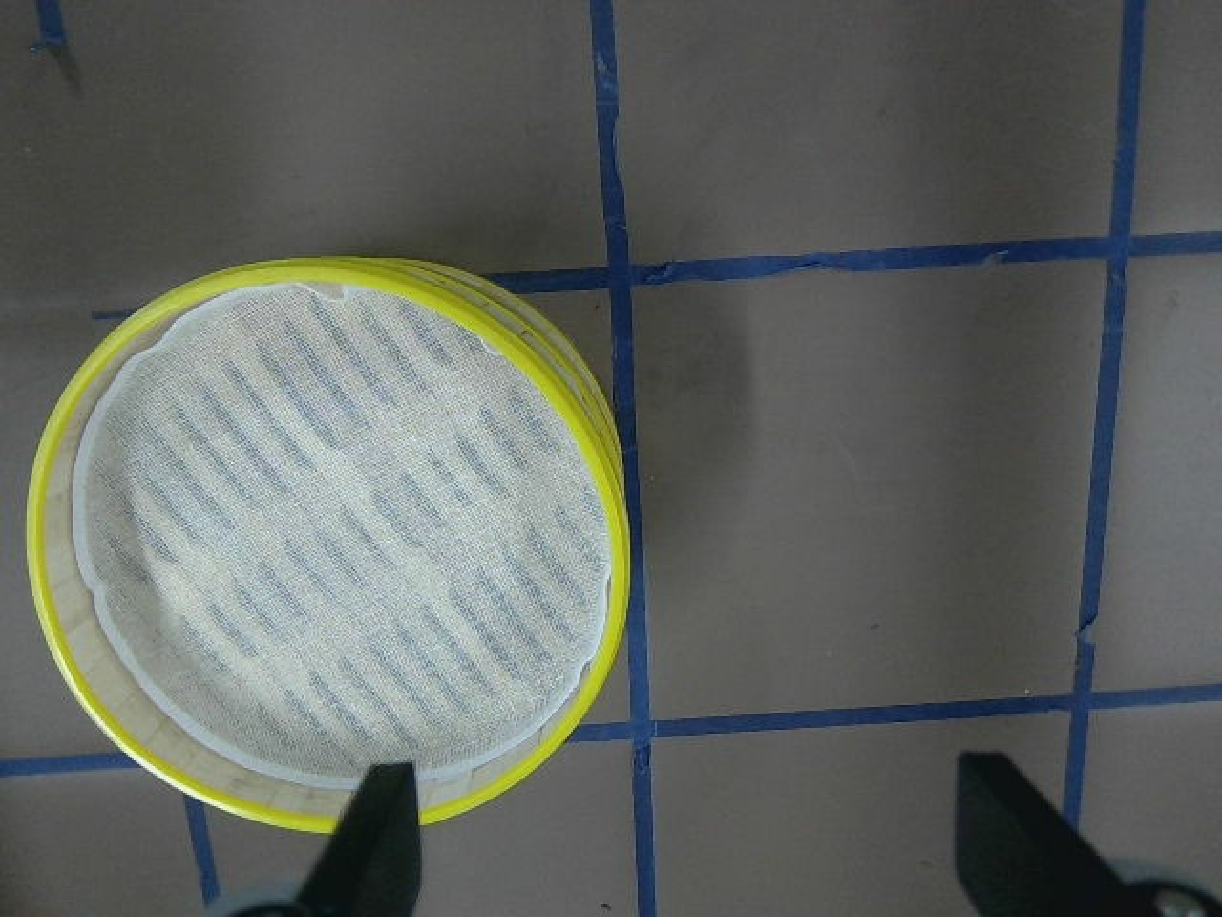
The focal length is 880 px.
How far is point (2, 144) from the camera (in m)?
0.40
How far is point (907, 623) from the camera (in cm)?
46.5
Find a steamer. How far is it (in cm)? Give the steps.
Position in the image: (327, 554)
Edges: (29, 568), (627, 519)
Size in pixels = √((627 − 29)² + (568 − 519)²) = 600 px
Physical size ≈ 23.0 cm
Distance from the camera = focal length × physical size / size in pixels = 880 × 23.0 / 600 = 33.7 cm
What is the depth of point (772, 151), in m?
0.41
